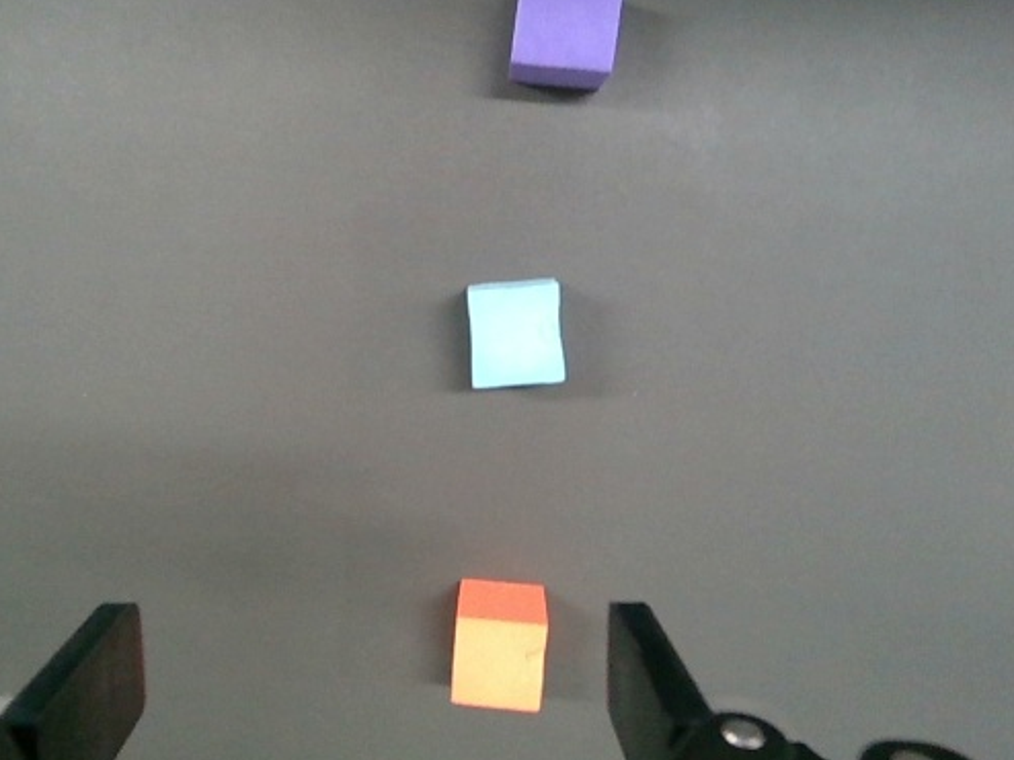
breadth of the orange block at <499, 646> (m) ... 0.06
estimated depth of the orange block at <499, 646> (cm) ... 53
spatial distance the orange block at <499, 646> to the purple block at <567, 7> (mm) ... 409
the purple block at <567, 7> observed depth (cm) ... 47
